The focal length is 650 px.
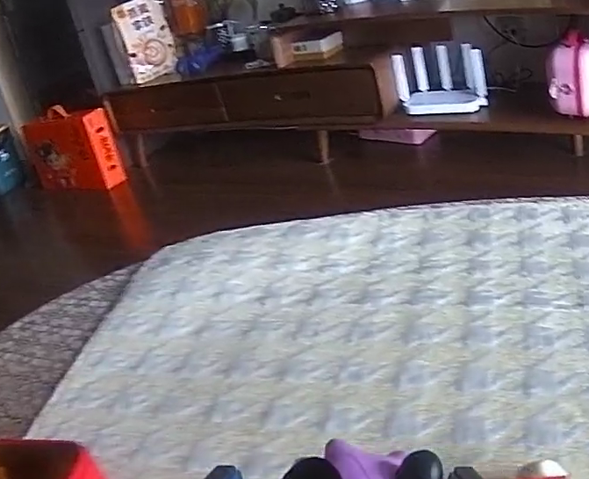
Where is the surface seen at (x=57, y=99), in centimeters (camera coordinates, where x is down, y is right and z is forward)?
(-60.8, -100.2, 261.2)

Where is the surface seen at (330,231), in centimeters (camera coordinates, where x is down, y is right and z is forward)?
(-0.8, 3.3, 61.1)

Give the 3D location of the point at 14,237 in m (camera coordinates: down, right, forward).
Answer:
(-0.031, -1.061, 2.329)

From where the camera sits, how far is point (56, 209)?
2457 mm

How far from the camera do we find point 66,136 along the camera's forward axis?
244.0cm

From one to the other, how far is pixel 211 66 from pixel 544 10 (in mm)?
1141

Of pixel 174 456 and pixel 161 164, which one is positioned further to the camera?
pixel 161 164

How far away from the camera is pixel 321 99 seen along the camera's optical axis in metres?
1.938

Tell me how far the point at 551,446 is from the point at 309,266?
0.952 ft

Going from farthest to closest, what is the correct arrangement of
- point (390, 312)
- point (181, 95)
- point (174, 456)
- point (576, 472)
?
point (181, 95) → point (390, 312) → point (174, 456) → point (576, 472)

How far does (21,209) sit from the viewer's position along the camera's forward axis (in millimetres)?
2602

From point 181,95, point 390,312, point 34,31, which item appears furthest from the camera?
point 34,31

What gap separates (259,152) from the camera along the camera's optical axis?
2327 millimetres

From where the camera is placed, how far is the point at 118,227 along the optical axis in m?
2.122

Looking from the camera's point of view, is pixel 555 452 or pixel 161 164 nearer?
pixel 555 452

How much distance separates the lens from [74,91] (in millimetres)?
2518

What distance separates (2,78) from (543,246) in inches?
111.90

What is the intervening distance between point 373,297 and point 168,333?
17.6 centimetres

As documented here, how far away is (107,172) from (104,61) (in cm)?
43.9

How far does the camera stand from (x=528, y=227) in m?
0.552

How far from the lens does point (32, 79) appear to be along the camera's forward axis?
104.37 inches

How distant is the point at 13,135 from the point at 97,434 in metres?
2.766

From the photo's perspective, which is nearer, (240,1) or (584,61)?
(584,61)
